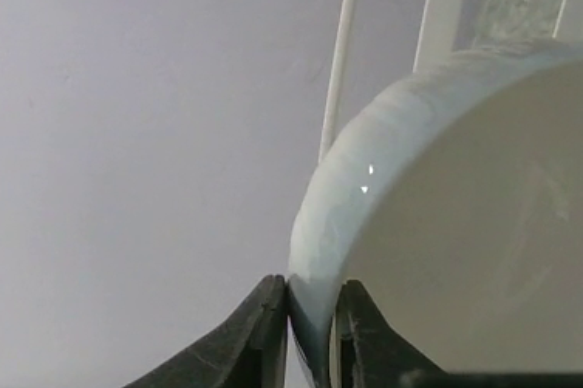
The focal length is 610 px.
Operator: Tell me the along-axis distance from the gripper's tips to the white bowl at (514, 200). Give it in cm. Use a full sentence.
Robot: For the fingertips to be even with the white bowl, the arm must advance 2.1 cm.
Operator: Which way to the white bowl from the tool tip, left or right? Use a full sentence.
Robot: To line up with the white bowl, the gripper must shift right.
